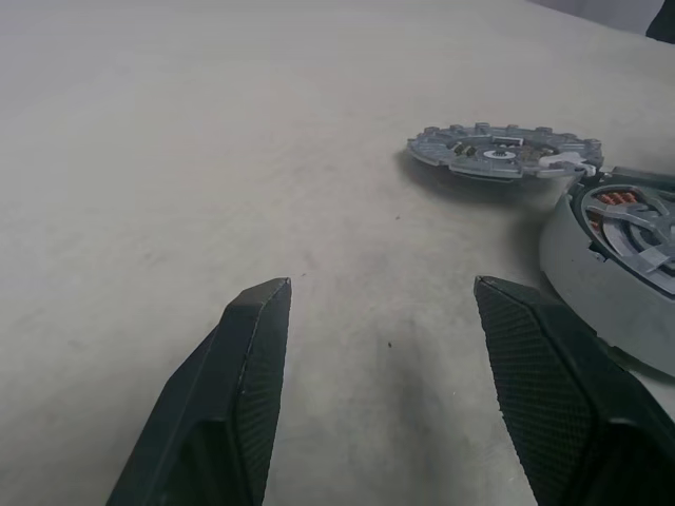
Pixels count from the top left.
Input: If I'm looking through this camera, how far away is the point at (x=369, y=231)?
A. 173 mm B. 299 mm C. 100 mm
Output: A. 173 mm
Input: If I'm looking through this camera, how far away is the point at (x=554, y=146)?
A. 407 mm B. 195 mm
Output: B. 195 mm
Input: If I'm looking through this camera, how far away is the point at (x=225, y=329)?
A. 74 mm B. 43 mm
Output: A. 74 mm
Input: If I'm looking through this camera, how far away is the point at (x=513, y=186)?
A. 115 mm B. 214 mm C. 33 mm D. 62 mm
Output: B. 214 mm
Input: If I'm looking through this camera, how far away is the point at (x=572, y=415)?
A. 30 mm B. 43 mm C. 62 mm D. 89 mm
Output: C. 62 mm
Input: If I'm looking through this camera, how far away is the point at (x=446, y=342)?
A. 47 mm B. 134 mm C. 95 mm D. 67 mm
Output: B. 134 mm
